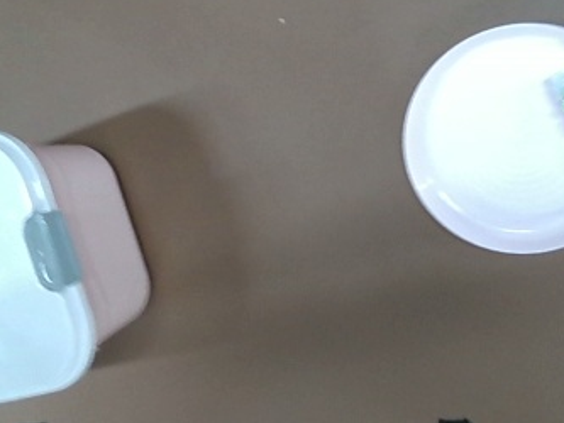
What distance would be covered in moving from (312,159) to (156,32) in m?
0.204

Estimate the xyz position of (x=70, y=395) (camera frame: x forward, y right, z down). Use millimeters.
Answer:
(781, -250, 217)

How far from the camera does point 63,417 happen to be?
31.23 inches

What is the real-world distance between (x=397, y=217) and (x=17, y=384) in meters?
0.373

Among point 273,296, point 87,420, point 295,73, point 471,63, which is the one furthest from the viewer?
point 87,420

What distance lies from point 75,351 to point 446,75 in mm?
388

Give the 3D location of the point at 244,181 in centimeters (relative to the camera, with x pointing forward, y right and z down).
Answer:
(64.0, -3.6, -2.9)

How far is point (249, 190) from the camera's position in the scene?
639 millimetres

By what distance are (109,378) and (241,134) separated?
1.087ft

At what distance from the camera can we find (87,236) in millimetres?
602

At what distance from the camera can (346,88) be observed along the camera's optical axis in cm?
58.3

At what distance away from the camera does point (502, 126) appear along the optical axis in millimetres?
532

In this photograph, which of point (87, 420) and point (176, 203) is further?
point (87, 420)

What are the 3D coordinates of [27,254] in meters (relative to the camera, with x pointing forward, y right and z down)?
(0.559, -0.216, 0.036)

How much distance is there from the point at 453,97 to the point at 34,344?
417 mm

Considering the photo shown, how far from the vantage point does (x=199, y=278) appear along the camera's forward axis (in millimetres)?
681

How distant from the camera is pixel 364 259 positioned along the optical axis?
60.7 centimetres

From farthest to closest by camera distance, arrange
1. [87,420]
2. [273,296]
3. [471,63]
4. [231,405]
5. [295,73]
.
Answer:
[87,420] → [231,405] → [273,296] → [295,73] → [471,63]

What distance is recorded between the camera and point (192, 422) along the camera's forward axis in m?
0.719

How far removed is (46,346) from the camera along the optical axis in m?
0.570

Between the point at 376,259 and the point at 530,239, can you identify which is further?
the point at 376,259

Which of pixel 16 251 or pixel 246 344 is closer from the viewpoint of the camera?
pixel 16 251

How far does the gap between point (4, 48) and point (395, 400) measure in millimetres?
559
